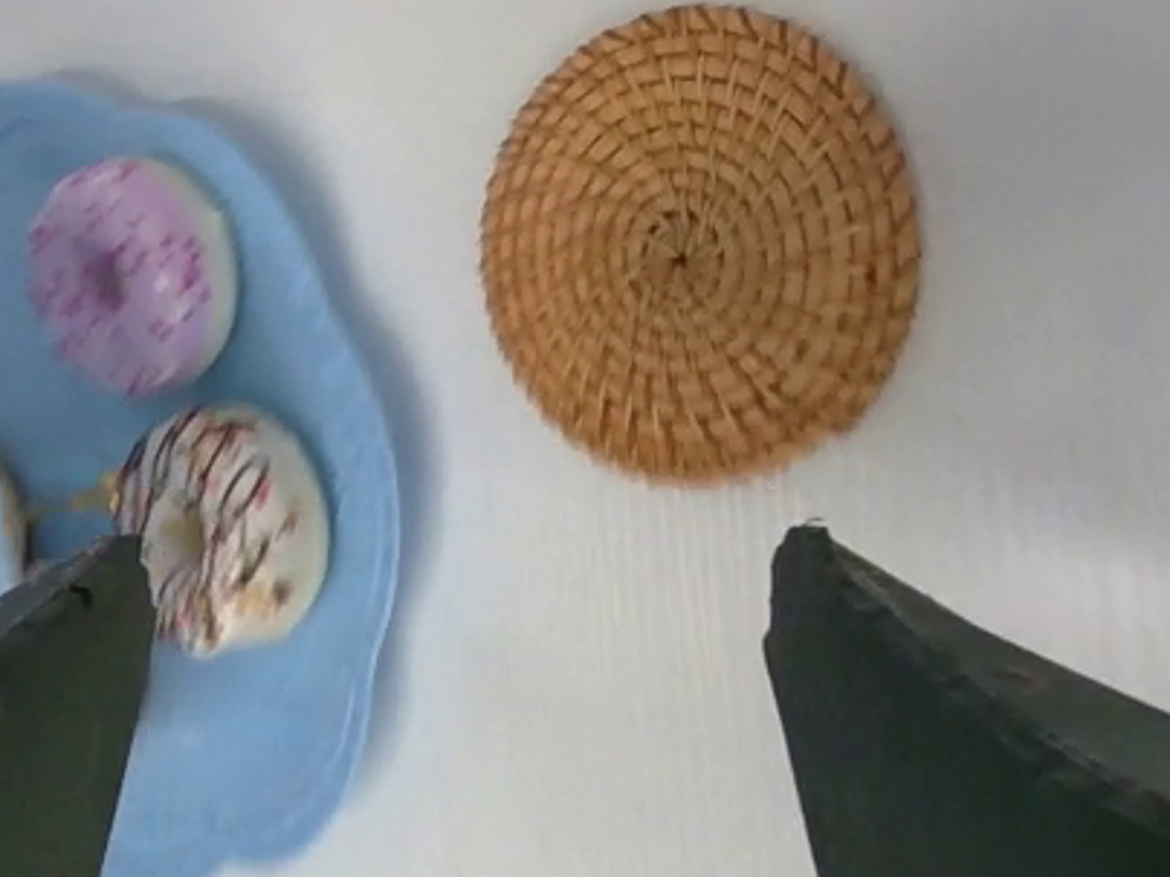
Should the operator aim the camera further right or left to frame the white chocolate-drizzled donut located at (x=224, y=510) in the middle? Left
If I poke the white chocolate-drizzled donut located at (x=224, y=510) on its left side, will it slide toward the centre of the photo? Yes
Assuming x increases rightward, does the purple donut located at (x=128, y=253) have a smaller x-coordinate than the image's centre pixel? Yes
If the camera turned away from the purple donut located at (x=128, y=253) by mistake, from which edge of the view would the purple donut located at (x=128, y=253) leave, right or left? Left
